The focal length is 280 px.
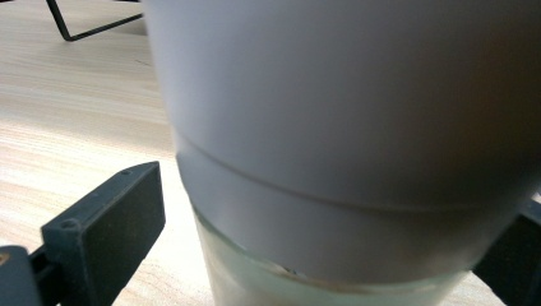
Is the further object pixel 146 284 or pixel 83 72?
pixel 83 72

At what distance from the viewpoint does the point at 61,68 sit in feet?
0.90

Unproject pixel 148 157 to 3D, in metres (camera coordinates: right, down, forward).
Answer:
(-0.077, 0.003, 0.175)

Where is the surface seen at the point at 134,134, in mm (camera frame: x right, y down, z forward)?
(-95, -13, 193)

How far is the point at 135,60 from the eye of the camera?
297 mm

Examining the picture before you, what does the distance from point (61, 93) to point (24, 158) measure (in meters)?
0.09

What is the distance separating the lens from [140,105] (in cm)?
22.5

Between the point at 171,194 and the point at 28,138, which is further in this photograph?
the point at 28,138

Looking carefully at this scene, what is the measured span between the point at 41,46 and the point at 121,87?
0.17m

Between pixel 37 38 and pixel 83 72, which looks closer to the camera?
pixel 83 72

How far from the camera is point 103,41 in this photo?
0.34 meters

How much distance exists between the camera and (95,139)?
187mm

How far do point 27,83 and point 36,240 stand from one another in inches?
7.85

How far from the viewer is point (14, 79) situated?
0.25 meters

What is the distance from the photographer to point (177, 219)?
0.14m

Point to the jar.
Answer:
(357,128)

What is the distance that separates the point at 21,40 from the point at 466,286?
486mm

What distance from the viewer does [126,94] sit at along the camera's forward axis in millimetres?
237
